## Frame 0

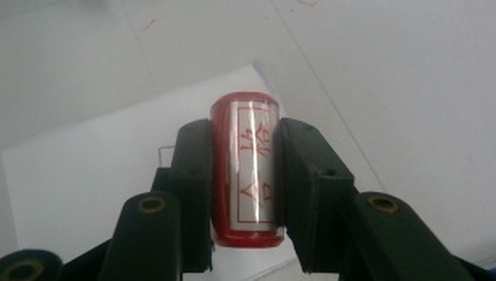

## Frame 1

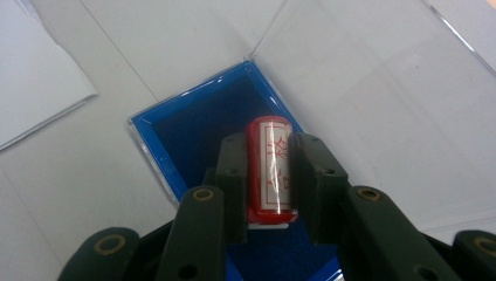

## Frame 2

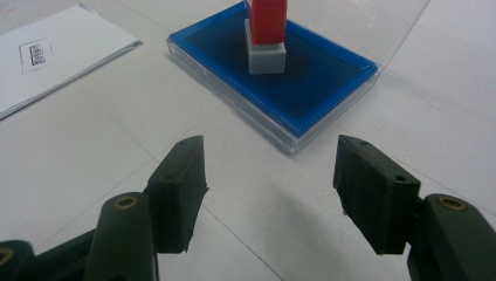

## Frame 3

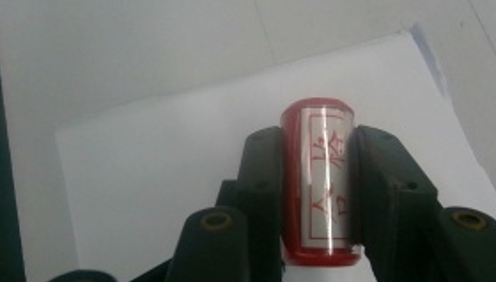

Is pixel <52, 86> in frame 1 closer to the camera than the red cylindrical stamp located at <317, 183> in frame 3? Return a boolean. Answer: False
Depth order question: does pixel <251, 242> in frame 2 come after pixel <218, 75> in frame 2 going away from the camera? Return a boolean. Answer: False
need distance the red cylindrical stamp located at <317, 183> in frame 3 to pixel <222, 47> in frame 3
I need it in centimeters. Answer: 8.8 cm
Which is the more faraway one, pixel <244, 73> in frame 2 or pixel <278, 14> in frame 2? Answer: Pixel <244, 73> in frame 2
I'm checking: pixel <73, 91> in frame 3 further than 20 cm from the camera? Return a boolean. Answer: False
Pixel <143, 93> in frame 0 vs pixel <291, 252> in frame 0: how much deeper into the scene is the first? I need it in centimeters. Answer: 2.8 cm
